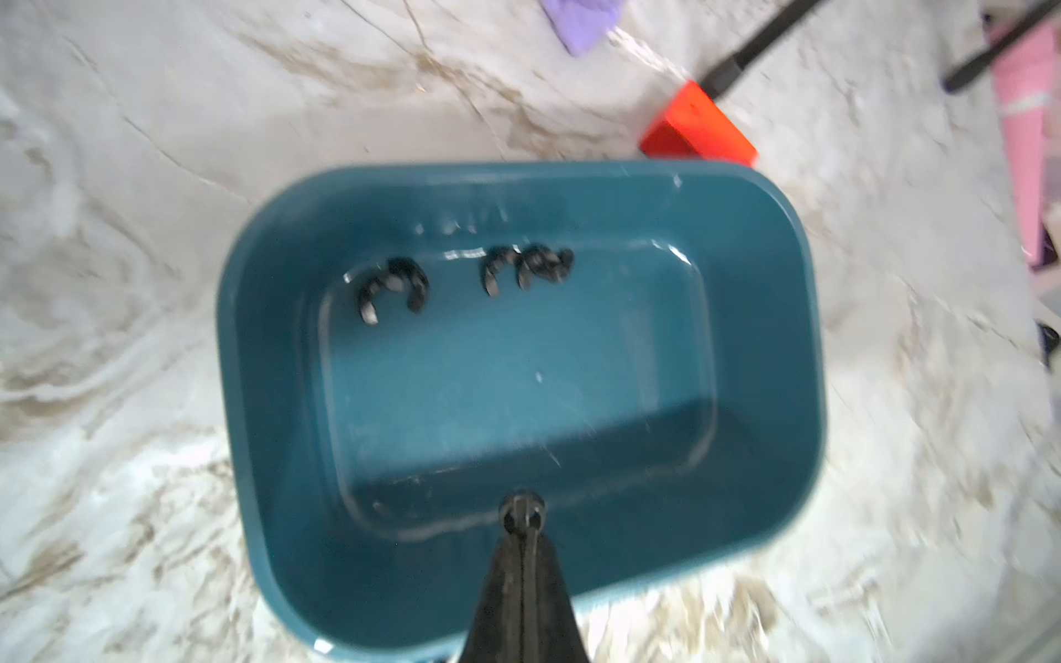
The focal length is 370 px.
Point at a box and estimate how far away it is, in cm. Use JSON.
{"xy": [269, 354], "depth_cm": 14.1}
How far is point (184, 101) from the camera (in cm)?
16.7
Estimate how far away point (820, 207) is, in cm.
25.7
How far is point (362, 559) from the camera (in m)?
0.170
